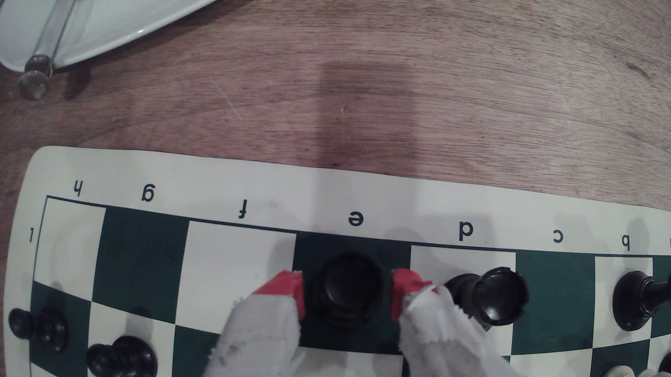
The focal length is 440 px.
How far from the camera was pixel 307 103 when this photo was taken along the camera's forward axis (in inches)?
6.08

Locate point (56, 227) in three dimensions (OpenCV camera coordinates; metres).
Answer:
(-0.120, 0.012, 0.133)

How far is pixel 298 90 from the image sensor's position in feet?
0.513

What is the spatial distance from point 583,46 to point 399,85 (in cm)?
10.5

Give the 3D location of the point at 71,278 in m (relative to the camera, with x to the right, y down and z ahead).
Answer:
(-0.107, 0.031, 0.128)

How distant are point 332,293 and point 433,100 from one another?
84mm

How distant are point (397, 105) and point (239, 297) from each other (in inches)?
3.46

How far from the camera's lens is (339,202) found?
142 mm

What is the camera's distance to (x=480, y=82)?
161 millimetres

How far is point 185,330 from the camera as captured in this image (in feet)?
0.412

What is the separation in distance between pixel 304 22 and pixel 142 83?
0.074m

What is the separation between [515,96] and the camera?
0.526ft

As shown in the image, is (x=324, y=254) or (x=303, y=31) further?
(x=303, y=31)

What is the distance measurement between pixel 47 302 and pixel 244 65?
0.422 feet

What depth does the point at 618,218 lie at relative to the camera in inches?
5.70

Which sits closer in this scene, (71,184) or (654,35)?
(71,184)

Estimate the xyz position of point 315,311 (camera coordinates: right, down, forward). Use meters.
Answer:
(-0.011, 0.035, 0.129)

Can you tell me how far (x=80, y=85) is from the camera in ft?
0.512

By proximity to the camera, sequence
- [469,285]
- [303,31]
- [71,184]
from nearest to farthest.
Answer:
[469,285] < [71,184] < [303,31]

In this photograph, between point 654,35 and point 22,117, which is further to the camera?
point 654,35

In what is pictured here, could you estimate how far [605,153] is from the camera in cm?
15.5

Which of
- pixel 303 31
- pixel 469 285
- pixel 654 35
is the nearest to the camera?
pixel 469 285

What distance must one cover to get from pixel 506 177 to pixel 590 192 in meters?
0.040
